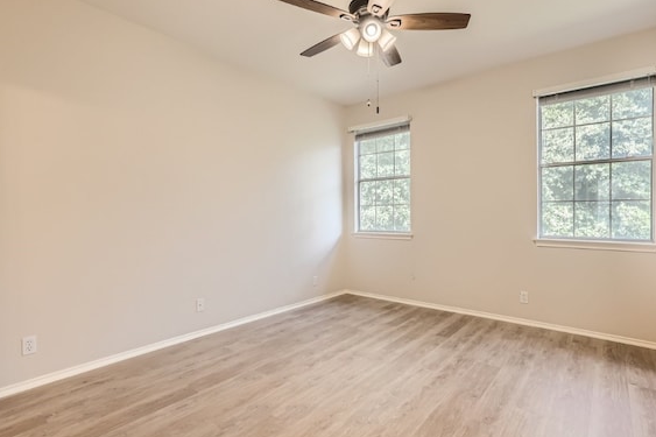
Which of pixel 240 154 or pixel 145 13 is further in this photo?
pixel 240 154

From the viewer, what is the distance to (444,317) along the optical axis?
13.0ft

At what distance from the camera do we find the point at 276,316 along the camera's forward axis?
4.08m

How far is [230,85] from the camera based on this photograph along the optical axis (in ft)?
12.1

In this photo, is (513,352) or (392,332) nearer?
(513,352)

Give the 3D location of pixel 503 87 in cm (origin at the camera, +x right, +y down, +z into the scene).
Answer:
(192, -142, 373)

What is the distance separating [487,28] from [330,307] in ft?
11.2

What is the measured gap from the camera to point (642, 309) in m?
3.06

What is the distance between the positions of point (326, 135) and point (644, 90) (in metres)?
3.39

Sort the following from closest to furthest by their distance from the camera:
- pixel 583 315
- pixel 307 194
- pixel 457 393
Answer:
1. pixel 457 393
2. pixel 583 315
3. pixel 307 194

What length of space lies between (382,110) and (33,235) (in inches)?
157

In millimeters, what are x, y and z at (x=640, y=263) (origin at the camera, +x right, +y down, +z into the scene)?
(2753, 397, 3057)

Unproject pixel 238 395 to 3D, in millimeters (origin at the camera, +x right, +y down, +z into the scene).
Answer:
(-589, 1164, 2348)

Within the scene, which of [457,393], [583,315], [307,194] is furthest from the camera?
[307,194]

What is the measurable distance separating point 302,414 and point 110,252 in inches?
78.1

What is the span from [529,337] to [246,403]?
2635mm

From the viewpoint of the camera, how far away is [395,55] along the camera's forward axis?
2.70 metres

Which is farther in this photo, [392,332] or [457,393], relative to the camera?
[392,332]

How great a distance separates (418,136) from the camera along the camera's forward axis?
14.6 feet

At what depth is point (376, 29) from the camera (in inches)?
91.1

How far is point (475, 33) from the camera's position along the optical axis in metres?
3.01

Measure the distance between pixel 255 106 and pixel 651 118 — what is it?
12.5 ft

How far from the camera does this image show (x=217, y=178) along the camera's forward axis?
142 inches
